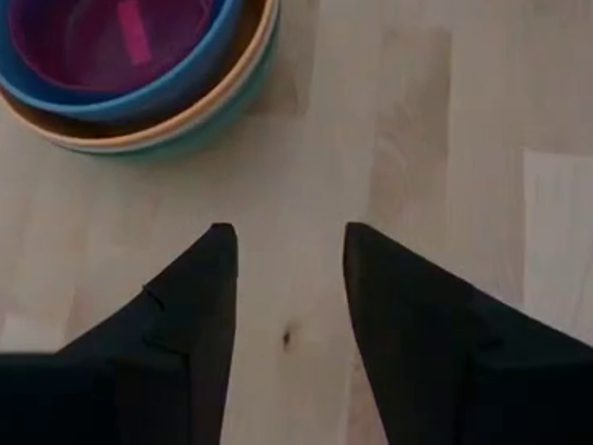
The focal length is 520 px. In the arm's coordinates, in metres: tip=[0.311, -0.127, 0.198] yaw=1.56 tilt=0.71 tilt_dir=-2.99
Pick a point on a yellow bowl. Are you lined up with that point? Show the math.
Yellow bowl: at (89, 137)
Going straight down, the gripper lands at: (317, 312)
Gap right in the picture ≈ -0.109 m
Gap up in the picture ≈ 0.081 m
Picture right, in the arm's axes = (cos(yaw), sin(yaw)) = (cos(1.56), sin(1.56)) = (0.011, 1.000)
Picture up, in the arm's axes = (-sin(yaw), cos(yaw)) = (-1.000, 0.011)
Move = gap right * picture right + gap up * picture up = -0.109 * (0.011, 1.000) + 0.081 * (-1.000, 0.011) = (-0.082, -0.108) m
New position = tip + move = (0.311, -0.127) + (-0.082, -0.108) = (0.229, -0.235) m
Length of the move = sqrt((-0.082)^2 + (-0.108)^2) = 0.136 m
Lined up (within 0.02 m)? 0.136 >= 0.02, so no
